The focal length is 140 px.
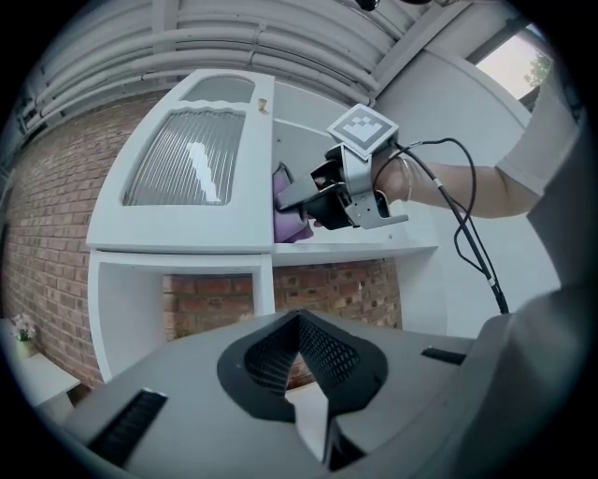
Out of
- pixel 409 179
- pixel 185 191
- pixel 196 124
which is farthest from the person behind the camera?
pixel 196 124

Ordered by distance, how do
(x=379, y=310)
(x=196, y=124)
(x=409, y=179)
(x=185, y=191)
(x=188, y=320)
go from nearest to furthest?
(x=409, y=179)
(x=185, y=191)
(x=196, y=124)
(x=188, y=320)
(x=379, y=310)

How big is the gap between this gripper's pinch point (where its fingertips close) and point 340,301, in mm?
548

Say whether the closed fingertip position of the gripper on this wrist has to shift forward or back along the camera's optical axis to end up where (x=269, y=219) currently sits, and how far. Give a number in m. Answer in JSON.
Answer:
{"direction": "forward", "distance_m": 0.085}

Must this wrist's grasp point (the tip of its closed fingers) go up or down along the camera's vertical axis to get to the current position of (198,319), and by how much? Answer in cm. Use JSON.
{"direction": "down", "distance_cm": 20.8}

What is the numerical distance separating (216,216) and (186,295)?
15.43 inches

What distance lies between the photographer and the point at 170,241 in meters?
0.140

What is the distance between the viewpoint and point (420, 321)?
20.08 inches

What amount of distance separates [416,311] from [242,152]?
90.3cm

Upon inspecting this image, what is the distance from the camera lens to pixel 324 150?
389 millimetres

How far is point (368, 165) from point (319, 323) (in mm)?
160

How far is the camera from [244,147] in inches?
8.43

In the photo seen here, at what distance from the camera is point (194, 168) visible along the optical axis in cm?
18.2

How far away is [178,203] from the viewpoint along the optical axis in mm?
161

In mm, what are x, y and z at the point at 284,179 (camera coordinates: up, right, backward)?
(95, -23, -211)

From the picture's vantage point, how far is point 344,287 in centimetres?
60.5

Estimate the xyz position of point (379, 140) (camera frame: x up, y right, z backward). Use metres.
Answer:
(0.112, 0.091, -0.128)

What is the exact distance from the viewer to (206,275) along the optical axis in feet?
1.362

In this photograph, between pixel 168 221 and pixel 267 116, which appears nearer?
pixel 168 221

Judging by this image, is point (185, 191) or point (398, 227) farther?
point (398, 227)

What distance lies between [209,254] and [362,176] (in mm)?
212

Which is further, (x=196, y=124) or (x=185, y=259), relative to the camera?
(x=196, y=124)

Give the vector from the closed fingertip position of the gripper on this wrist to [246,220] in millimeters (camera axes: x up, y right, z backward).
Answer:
(80, -79, -73)

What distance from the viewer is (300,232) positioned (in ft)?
0.730

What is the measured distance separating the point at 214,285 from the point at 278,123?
0.515 m

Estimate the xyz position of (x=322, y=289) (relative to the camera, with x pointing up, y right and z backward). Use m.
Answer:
(-0.207, 0.099, -0.563)

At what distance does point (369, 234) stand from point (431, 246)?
0.841 ft
